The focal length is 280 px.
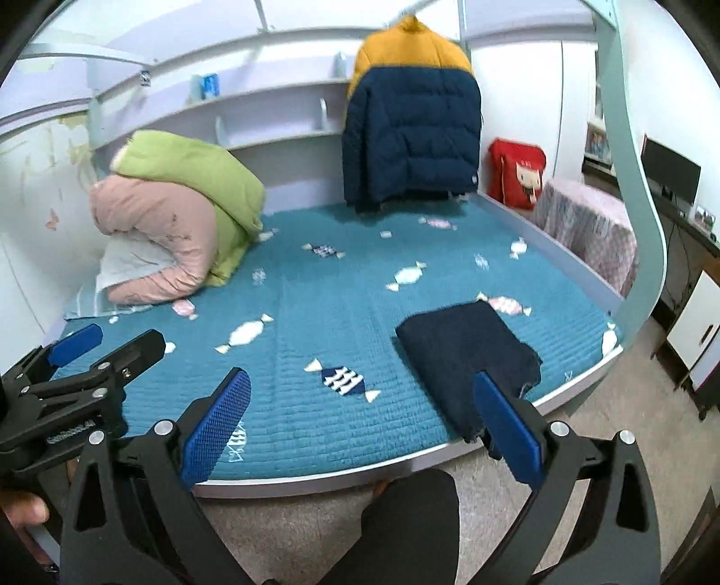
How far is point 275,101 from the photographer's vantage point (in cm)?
91.8

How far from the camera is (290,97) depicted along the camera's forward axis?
923mm

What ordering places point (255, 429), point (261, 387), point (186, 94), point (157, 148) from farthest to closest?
point (186, 94), point (157, 148), point (261, 387), point (255, 429)

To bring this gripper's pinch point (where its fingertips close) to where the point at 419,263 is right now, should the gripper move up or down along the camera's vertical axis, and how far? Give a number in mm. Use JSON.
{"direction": "up", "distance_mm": 134}

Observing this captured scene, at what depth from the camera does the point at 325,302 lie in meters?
0.736

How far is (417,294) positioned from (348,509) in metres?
0.659

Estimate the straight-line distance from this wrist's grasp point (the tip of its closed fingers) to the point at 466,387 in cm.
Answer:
39.3

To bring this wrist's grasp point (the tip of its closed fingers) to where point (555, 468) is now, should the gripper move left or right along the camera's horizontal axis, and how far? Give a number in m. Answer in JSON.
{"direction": "right", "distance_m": 0.056}

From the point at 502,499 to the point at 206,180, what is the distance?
1364mm

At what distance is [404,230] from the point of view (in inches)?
41.38

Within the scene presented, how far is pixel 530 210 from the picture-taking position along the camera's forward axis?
51.18 inches

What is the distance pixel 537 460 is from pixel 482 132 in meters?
1.616

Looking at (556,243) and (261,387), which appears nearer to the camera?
(261,387)

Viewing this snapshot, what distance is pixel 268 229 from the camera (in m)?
1.113

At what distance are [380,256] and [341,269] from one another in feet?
0.482

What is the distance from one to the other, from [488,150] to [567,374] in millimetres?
1300

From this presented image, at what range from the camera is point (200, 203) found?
70.0cm

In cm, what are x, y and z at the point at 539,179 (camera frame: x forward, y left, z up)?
(124.8, -103.1, 66.0)

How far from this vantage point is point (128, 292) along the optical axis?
0.658 metres

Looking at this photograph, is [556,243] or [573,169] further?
[573,169]

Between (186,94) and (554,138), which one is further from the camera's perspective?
(554,138)

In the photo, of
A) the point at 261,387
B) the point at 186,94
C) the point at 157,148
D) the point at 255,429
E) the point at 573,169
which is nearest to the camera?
the point at 255,429

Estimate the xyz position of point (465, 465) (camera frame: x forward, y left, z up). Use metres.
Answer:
(0.721, -0.339, -0.549)

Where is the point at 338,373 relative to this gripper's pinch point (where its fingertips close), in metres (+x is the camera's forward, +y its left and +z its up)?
(0.424, 0.044, -0.125)

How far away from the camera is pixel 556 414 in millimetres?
828

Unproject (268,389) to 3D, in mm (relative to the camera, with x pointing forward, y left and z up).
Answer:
(521, 185, -192)

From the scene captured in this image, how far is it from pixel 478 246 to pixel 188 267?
0.964m
